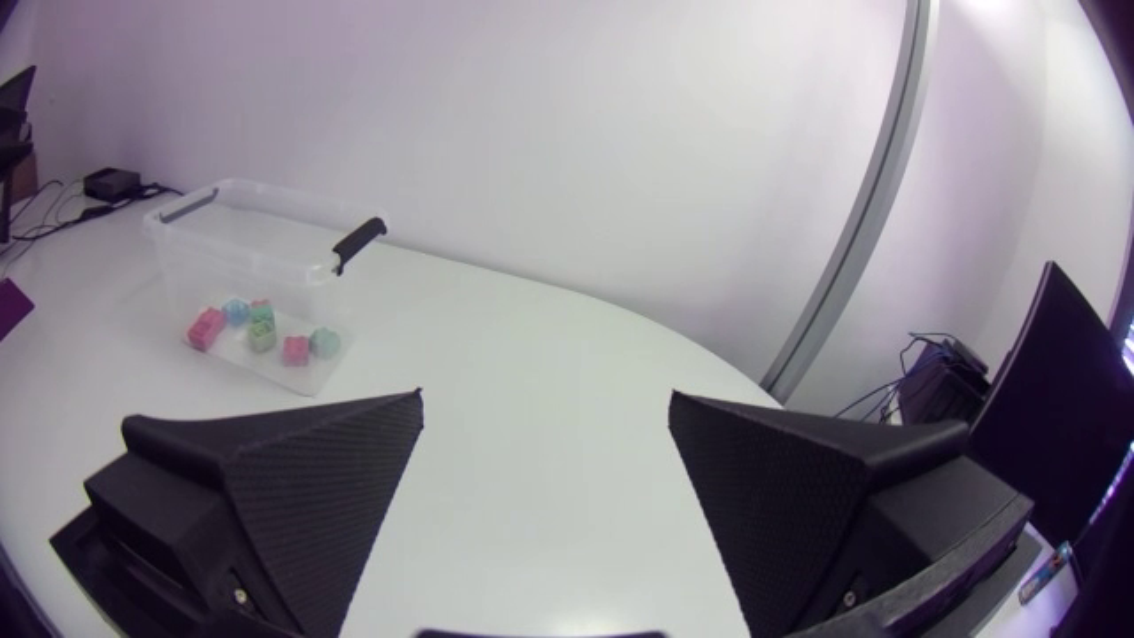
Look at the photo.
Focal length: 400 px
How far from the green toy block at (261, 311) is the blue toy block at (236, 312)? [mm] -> About 49 millimetres.
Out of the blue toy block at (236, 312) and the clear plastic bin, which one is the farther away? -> The blue toy block.
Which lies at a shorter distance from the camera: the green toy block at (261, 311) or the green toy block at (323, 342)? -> The green toy block at (261, 311).
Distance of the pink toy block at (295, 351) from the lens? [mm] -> About 359 millimetres.
